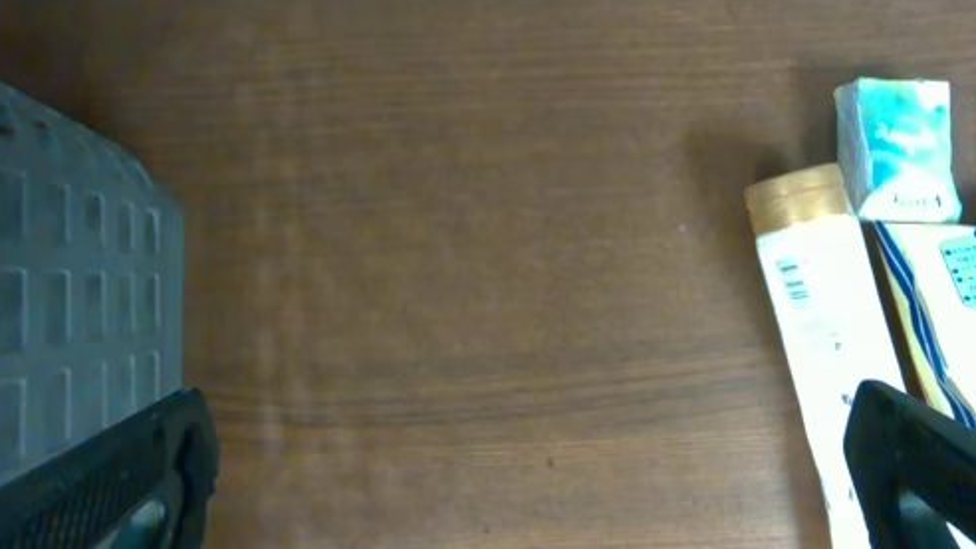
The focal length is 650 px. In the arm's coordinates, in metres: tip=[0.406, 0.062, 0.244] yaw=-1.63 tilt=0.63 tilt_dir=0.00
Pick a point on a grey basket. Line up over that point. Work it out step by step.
Grey basket: at (38, 215)
Going straight down, the gripper lands at: (553, 336)
Offset right in the image: about -0.183 m
Offset up in the image: about 0.046 m
Image right, in the arm's axes = (cos(yaw), sin(yaw)) = (cos(-1.63), sin(-1.63)) = (-0.059, -0.998)
Image up, in the arm's axes = (-sin(yaw), cos(yaw)) = (0.998, -0.059)
Move = offset right * image right + offset up * image up = -0.183 * (-0.059, -0.998) + 0.046 * (0.998, -0.059) = (0.057, 0.180) m
Goal = tip + move = (0.406, 0.062) + (0.057, 0.180) = (0.463, 0.242) m
Distance to move = sqrt(0.057^2 + 0.180^2) = 0.189 m
Lined up before the move (within 0.02 m)? 0.189 >= 0.02, so no
